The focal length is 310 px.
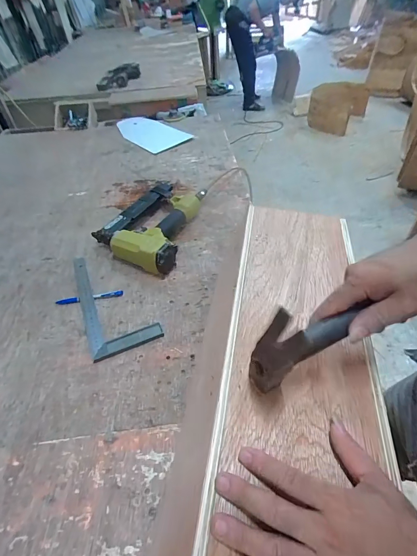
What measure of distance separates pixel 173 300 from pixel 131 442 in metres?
0.278

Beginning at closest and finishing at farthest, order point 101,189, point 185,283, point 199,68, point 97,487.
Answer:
point 97,487 < point 185,283 < point 101,189 < point 199,68

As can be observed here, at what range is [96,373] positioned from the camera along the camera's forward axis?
554 millimetres

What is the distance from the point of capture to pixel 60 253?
2.524ft

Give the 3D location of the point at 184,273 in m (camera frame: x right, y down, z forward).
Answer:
(-0.055, -0.010, 0.712)

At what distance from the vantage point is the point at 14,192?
1.017 meters

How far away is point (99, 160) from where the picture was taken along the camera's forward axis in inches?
43.45

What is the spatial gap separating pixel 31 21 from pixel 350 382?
2756 millimetres

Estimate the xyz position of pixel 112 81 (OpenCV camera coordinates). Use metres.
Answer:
(-0.507, -1.042, 1.649)

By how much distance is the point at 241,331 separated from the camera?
390 mm

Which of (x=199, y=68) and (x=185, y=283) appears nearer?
(x=185, y=283)

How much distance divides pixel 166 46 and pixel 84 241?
7.021 ft

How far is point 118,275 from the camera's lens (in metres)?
0.719

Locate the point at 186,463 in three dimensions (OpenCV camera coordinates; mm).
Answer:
(-31, 267, 448)

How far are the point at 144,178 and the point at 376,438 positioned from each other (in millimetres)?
928

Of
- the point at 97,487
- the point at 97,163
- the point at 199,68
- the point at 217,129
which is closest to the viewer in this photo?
the point at 97,487

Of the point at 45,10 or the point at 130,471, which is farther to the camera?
the point at 45,10

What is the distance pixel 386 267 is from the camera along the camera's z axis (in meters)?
0.302

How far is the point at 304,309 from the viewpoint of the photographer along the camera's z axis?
412mm

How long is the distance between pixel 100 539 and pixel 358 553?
0.331 metres

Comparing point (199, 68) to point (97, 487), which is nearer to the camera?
point (97, 487)

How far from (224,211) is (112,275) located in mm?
350

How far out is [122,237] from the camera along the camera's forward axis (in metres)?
0.712
